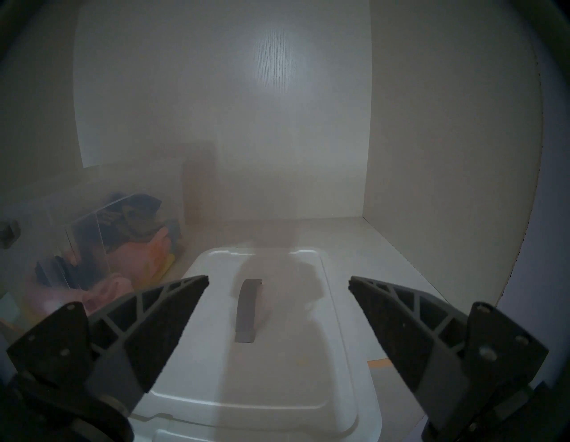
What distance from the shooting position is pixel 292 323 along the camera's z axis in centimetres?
30.4

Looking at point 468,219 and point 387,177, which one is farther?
point 387,177

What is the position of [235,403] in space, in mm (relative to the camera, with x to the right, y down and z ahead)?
(-49, 194, 199)

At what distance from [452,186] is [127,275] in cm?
55.8

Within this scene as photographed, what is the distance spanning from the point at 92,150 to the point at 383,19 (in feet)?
3.118

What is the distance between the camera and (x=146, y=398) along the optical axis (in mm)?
193

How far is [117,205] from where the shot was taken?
0.294 meters

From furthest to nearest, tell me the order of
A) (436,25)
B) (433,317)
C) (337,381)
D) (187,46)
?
(187,46) → (436,25) → (337,381) → (433,317)

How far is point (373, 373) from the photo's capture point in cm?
23.5

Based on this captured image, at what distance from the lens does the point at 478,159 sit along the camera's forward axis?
0.267 metres

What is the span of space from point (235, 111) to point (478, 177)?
1.941 ft

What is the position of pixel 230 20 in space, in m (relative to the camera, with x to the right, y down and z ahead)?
(-0.140, -0.545, 0.510)

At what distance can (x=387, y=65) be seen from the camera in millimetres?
483

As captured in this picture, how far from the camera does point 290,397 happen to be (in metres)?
0.206

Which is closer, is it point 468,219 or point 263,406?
point 263,406

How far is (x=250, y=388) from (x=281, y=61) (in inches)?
27.97

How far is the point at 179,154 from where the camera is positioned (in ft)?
2.124

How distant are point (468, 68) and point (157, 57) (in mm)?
740

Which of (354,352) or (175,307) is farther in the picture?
(354,352)

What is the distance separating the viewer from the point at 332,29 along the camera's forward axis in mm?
524

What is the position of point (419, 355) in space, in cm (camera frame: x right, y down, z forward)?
(4.4, 4.4, 6.0)

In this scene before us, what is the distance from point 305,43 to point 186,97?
0.369 metres

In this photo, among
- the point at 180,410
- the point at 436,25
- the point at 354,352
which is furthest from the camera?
the point at 436,25
